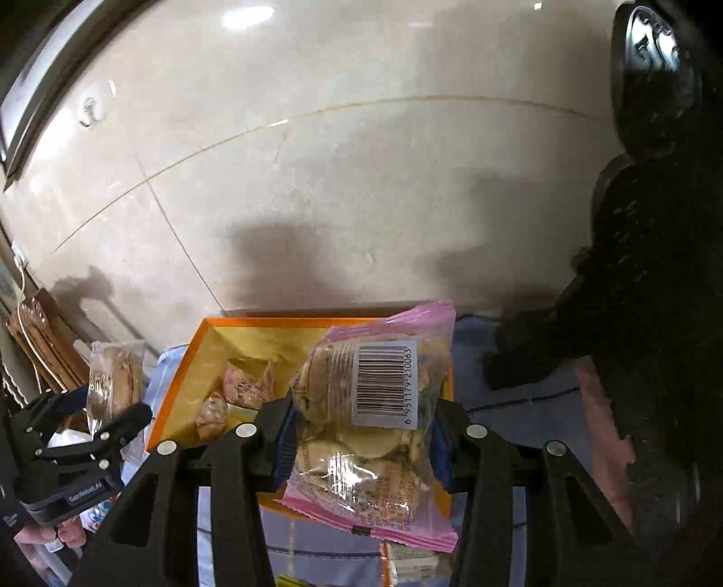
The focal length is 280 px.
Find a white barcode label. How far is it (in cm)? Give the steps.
Position in the image: (385, 392)
Edges: (352, 384), (417, 384)
Size in the image = 417 - 352 = 65 px
Actual size: about 2.3 cm
Depth = focal length * actual size / size in the image = 280 * 2.3 / 65 = 9.9 cm
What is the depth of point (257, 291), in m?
0.374
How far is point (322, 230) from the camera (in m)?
0.306
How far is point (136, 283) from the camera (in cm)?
36.8
